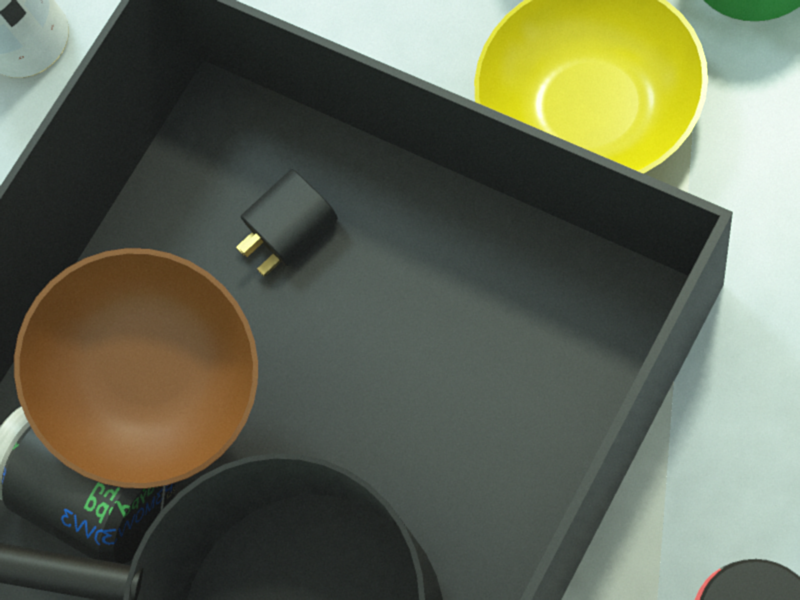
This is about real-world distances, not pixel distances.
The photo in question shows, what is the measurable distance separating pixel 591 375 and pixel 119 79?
35.8cm

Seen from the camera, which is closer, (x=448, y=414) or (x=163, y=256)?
(x=163, y=256)

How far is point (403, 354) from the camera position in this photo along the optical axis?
0.909 m

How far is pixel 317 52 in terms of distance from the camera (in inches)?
34.40

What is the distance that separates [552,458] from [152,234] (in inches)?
12.34

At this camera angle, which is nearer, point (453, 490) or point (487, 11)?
point (453, 490)

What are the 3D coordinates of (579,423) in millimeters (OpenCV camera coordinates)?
(110, 76, 875)

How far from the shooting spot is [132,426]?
2.828 ft

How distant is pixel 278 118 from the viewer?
0.981 m

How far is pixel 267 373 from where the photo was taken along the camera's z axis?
92.1 centimetres

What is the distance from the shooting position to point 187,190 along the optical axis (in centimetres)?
97.5

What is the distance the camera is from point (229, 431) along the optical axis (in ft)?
2.739

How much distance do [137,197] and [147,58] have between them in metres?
0.098

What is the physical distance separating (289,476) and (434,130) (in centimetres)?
23.4

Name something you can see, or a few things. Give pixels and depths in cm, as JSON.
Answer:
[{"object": "plug", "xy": [286, 220], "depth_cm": 91.9}]

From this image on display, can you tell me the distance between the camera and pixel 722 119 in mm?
928

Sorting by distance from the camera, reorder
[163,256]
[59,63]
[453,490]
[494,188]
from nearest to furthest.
[163,256] → [453,490] → [494,188] → [59,63]

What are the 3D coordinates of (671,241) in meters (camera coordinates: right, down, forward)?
(0.163, -0.035, 0.855)
